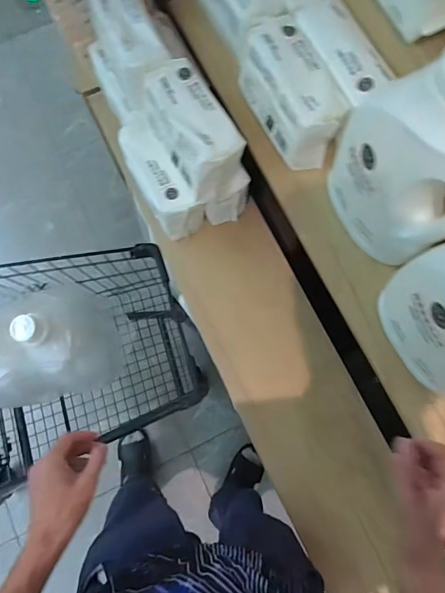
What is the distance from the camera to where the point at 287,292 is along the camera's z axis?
733mm

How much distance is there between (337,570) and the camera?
2.082ft

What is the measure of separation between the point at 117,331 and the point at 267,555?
0.633 meters

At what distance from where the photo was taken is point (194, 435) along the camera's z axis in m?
1.351

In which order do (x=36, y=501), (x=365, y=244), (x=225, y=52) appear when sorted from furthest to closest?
1. (x=225, y=52)
2. (x=365, y=244)
3. (x=36, y=501)

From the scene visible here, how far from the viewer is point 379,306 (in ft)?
1.921

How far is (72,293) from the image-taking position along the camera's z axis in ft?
2.813

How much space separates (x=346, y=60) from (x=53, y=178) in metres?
1.321

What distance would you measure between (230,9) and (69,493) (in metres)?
0.693

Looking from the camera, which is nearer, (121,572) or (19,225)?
(121,572)

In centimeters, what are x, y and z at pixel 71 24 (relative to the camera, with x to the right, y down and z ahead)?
(-26.5, -47.9, 72.3)

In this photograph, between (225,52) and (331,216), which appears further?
(225,52)

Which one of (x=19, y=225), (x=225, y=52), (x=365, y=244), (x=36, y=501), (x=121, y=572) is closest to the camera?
(x=36, y=501)

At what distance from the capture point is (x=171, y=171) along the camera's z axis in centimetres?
68.2

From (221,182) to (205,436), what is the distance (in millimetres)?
969

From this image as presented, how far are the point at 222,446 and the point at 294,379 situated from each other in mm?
746

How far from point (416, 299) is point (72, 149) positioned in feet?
5.015

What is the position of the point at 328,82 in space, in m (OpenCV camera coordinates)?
(0.148, -0.298, 0.573)

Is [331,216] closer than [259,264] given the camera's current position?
Yes

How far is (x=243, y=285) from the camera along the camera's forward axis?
29.25 inches

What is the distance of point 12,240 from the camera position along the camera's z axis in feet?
5.018

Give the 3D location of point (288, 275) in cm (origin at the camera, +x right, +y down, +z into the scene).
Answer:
(11.9, -3.8, 74.4)

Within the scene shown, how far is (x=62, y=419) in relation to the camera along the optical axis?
3.231 feet
